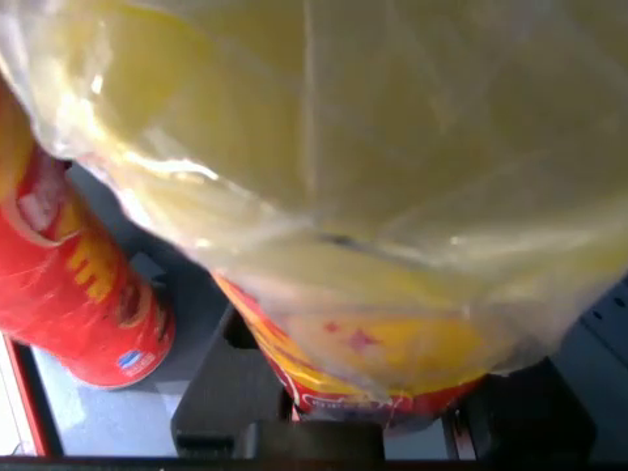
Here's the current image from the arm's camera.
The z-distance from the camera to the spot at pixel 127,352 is 22.1 centimetres.
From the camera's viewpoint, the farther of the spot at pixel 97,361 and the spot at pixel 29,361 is the spot at pixel 29,361.
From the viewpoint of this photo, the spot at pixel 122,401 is 24.8 centimetres away.
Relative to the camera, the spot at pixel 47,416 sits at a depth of 24.3 centimetres.
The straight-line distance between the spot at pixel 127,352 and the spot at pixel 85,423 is 6.1 centimetres.
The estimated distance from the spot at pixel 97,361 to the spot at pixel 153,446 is 6.6 centimetres.
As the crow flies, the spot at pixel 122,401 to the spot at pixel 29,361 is 6.4 centimetres.
